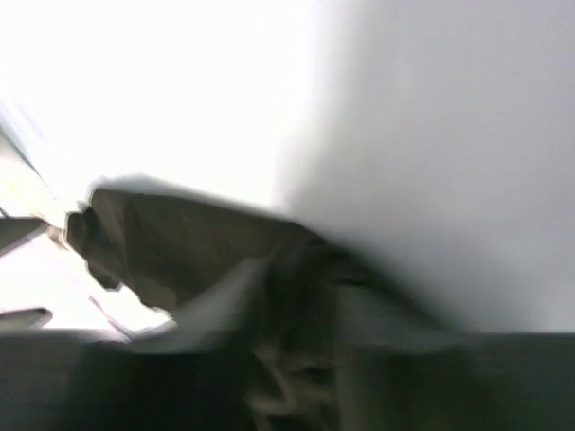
When you look at this picture and think about how far things are from the camera, which would you say is nearer, pixel (416,342) or pixel (289,371)? Answer in a sentence.

Pixel (416,342) is nearer.

Work out how far pixel (15,16) is from the camera's viewpoint. Report lengths in cm. Tell me briefly.

Maybe 21.1 centimetres.

depth of pixel (561,206)
Report lengths in cm. Tell me briefly.

Depth: 8.7 centimetres.

From the camera's point of view, is pixel (152,240) or pixel (29,237) farther away? Answer in a sentence.

Pixel (29,237) is deeper.

Estimate how far from the lens pixel (175,214) is. Report lengths in cm. Answer in a sentence.

The depth is 21.6 centimetres.

How far is pixel (15,16) to pixel (152,240), in cm? Answer in a sentence.

That's roughly 14.5 centimetres.

How far is pixel (289,371) located from pixel (416,342), in cm? Tell me briefly.

Close to 16.8 centimetres.

